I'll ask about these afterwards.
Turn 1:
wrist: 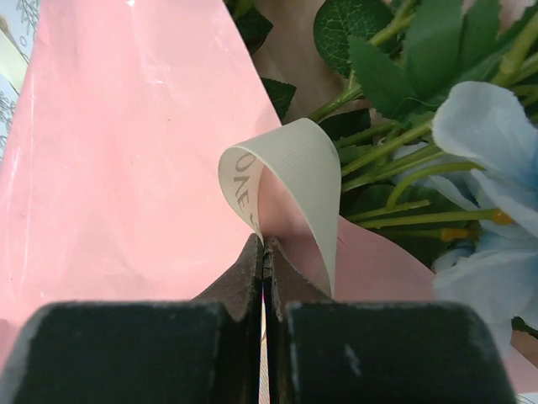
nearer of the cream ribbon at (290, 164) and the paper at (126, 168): the cream ribbon
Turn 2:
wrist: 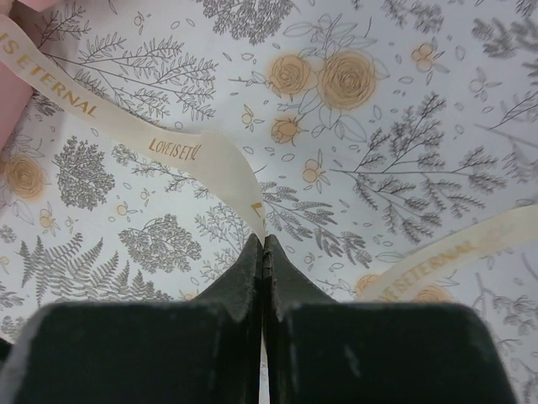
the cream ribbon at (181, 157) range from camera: 262 millimetres
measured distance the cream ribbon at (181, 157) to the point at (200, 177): 22 millimetres
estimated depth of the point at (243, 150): 254 millimetres
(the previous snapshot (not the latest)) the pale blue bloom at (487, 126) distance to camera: 81 millimetres
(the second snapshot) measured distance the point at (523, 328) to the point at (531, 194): 103 millimetres
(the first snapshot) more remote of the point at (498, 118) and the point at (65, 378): the point at (498, 118)
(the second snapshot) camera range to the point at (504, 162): 225 millimetres
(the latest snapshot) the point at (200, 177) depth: 263 millimetres
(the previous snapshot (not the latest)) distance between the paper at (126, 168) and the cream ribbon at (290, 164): 122 millimetres
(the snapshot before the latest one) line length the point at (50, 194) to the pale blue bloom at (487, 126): 245 millimetres
